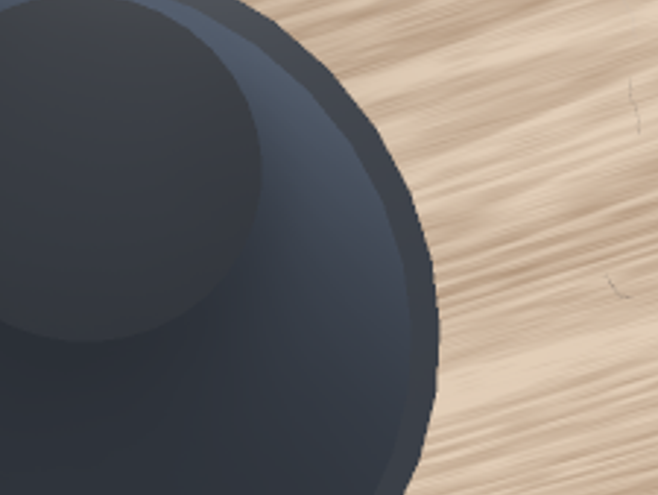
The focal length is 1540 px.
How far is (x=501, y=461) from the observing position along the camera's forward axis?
25.5 centimetres

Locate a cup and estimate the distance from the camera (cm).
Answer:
[24, 311], 23.7 cm

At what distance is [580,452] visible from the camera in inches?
10.06

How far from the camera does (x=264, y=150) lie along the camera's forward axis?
0.229m

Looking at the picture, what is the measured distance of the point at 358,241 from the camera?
17.8 cm
